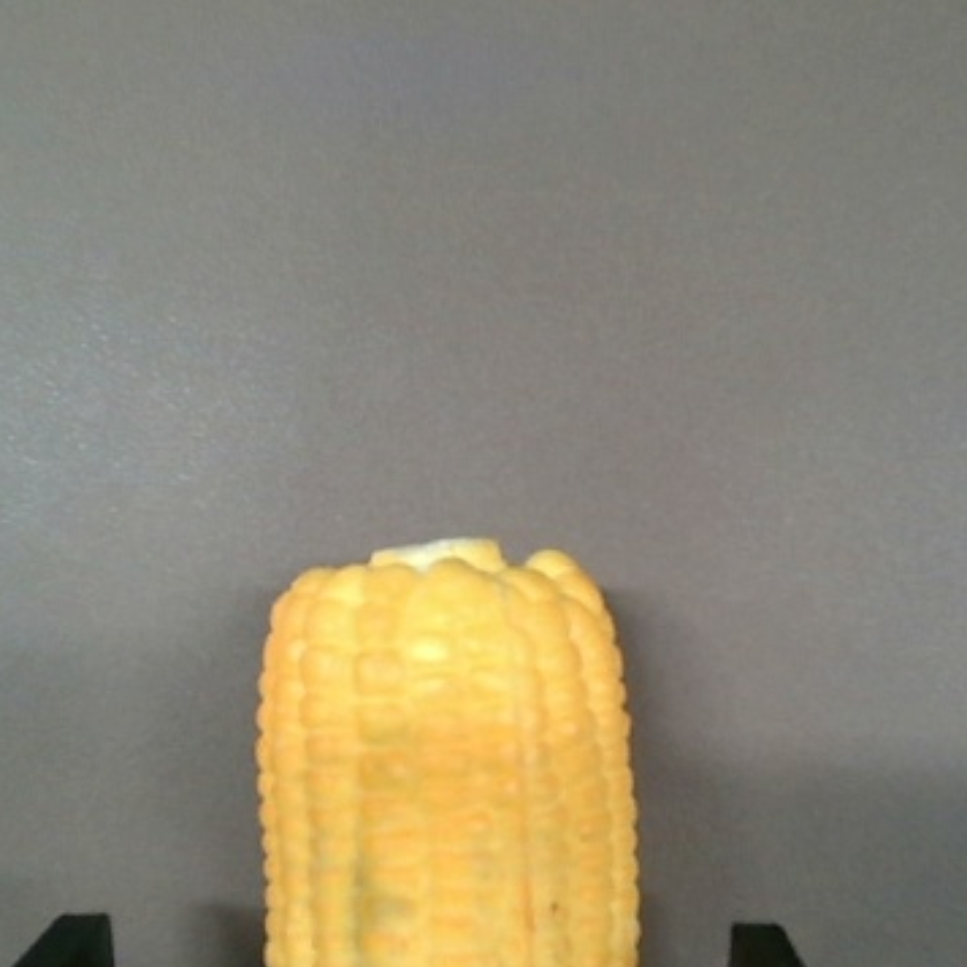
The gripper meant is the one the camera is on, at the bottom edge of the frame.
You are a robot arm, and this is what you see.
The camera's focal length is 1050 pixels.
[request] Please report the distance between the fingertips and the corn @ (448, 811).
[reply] 4.7 cm
